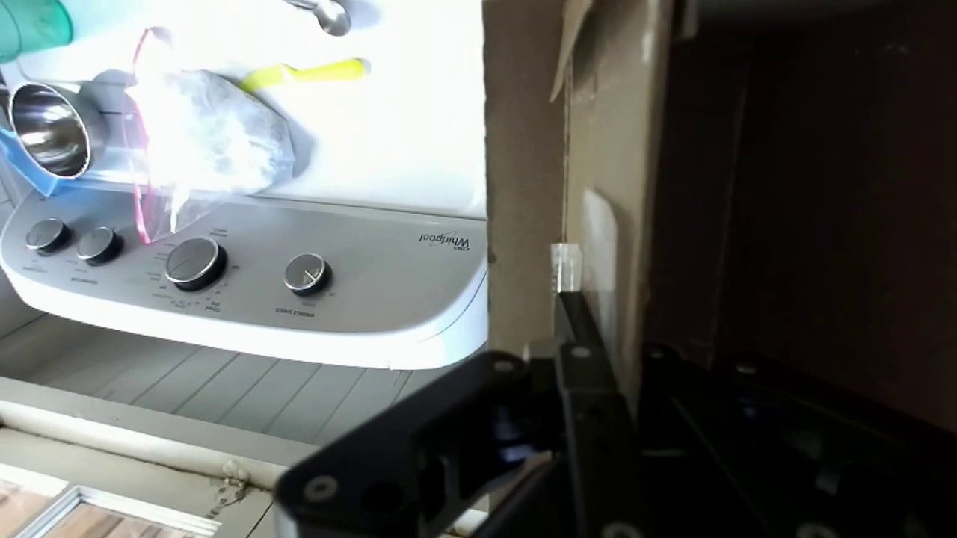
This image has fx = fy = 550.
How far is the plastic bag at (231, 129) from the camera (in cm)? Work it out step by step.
Real size ≈ 18.6 cm
Endpoints: (142, 136), (287, 125)
Apparent size = √((287 - 142)² + (136 - 125)²) = 145 px
Distance = focal length · real size / apparent size = 550 · 18.6 / 145 = 70.6 cm
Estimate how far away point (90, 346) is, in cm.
100.2
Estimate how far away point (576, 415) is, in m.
0.096
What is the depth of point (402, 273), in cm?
64.6
